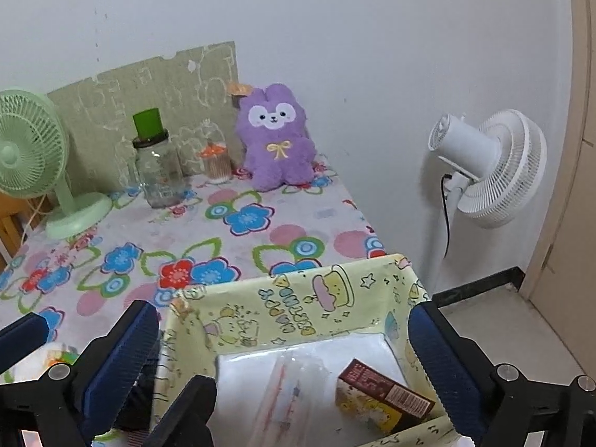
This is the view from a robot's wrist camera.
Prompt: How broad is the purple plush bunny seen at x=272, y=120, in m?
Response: About 0.119 m

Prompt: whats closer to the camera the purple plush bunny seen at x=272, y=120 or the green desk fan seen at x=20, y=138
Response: The green desk fan

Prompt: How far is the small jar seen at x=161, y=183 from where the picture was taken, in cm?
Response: About 57.2 cm

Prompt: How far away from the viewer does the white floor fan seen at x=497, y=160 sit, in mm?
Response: About 575 mm

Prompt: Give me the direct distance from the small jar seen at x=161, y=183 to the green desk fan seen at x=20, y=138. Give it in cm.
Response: About 28.8 cm

